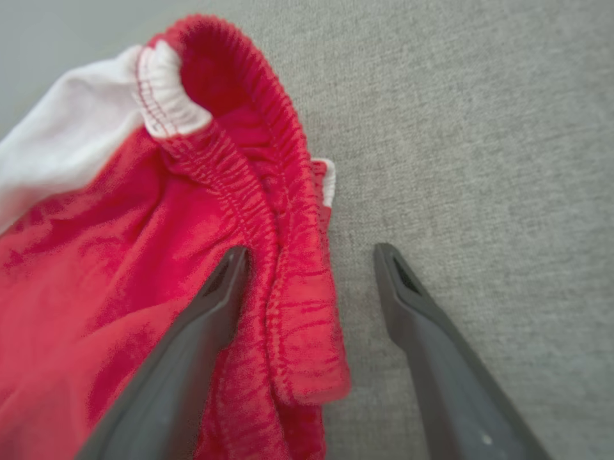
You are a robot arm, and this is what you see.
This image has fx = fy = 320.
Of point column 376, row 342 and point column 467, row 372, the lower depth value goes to point column 467, row 372.
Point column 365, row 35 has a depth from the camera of 0.13 m.
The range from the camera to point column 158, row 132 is 0.09 m.
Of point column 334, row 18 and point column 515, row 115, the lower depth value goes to point column 515, row 115.
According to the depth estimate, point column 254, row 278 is 0.10 m from the camera.
